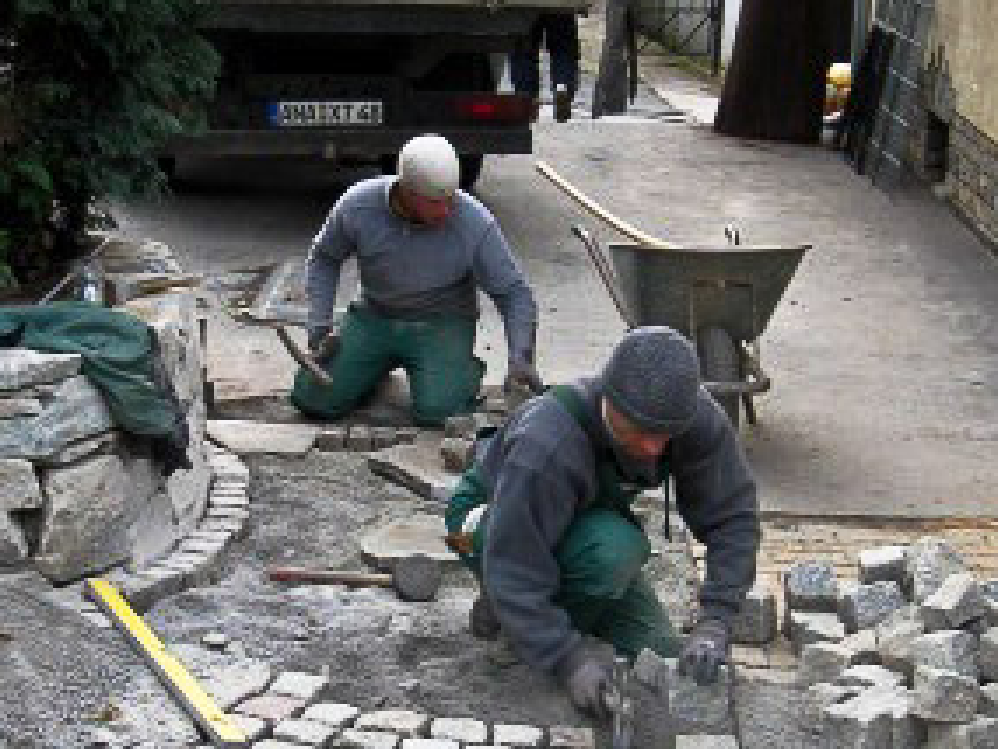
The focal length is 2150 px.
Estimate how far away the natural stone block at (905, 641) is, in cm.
566.8
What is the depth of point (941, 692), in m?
5.281
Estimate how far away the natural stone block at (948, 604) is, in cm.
563.3
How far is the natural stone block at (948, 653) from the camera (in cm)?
546.1
